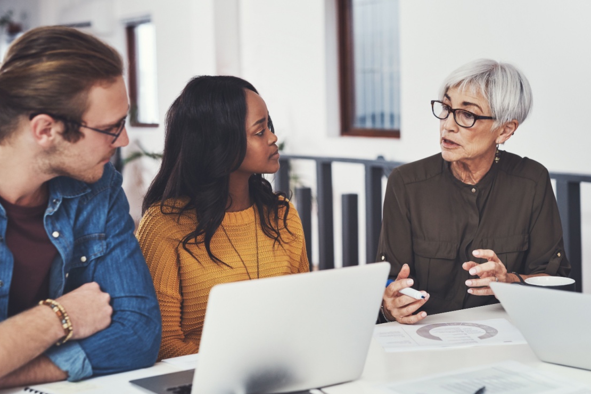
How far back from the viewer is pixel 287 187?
13.1 ft

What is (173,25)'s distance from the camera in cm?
699

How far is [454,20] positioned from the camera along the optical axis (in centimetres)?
440

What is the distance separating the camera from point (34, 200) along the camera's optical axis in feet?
4.99

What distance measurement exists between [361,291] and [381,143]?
3.99m

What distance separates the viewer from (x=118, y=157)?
7.69 m

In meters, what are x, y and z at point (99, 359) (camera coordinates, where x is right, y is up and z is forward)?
(-0.37, -0.31, 1.40)

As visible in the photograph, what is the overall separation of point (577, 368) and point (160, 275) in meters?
0.97

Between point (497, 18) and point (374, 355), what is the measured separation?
3104mm

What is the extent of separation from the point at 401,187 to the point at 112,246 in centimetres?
101

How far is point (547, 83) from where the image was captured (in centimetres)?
389

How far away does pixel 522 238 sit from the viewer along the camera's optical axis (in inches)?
86.8

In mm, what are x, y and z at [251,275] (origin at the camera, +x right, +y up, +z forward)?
(-118, -211, 1983)

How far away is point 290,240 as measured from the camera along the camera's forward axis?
211 centimetres

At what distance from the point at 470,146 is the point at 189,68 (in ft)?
16.4

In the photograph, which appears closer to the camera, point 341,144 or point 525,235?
point 525,235

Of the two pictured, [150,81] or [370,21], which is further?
[150,81]

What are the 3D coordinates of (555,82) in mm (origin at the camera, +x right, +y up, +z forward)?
(1348, 593, 3853)

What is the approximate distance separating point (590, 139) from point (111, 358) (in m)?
2.97

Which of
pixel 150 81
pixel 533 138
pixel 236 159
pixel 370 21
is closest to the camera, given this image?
pixel 236 159

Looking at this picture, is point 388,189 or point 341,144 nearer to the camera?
point 388,189

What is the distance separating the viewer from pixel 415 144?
15.6 feet

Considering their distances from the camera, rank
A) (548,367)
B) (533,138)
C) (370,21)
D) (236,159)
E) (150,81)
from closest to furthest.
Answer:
(548,367) < (236,159) < (533,138) < (370,21) < (150,81)
